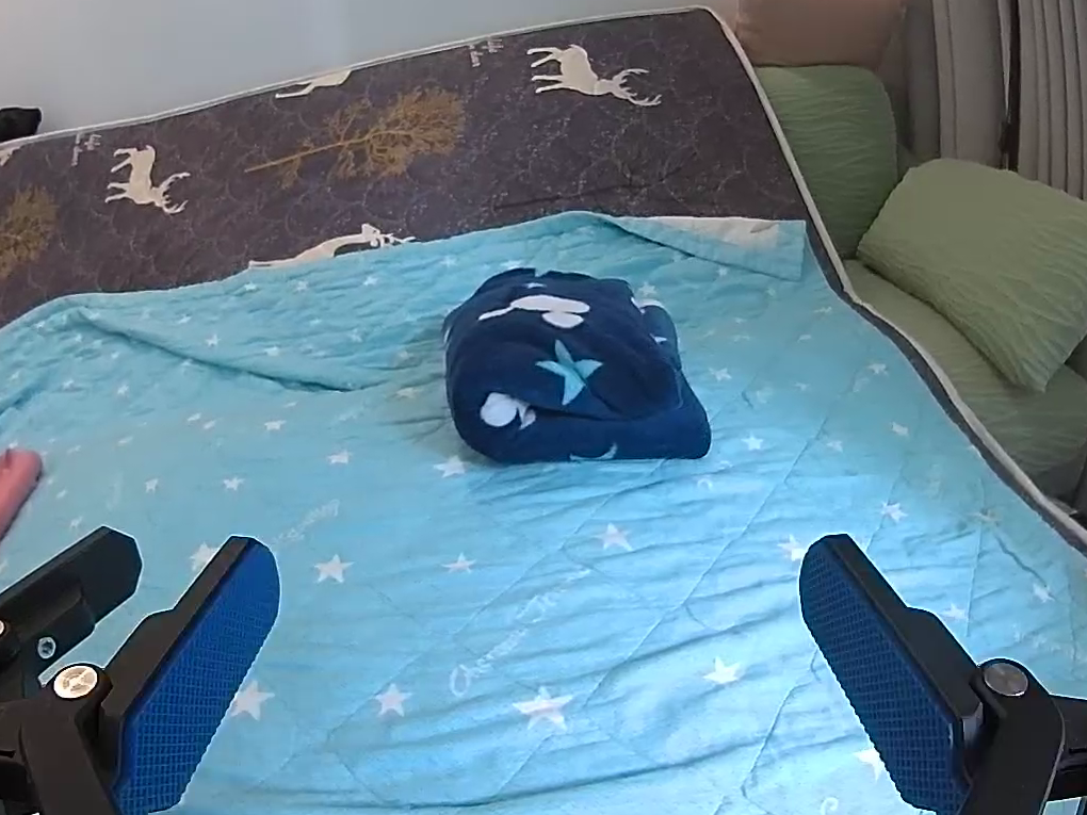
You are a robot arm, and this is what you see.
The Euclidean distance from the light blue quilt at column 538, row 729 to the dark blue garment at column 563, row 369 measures 29cm.
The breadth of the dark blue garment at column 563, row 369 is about 19cm.
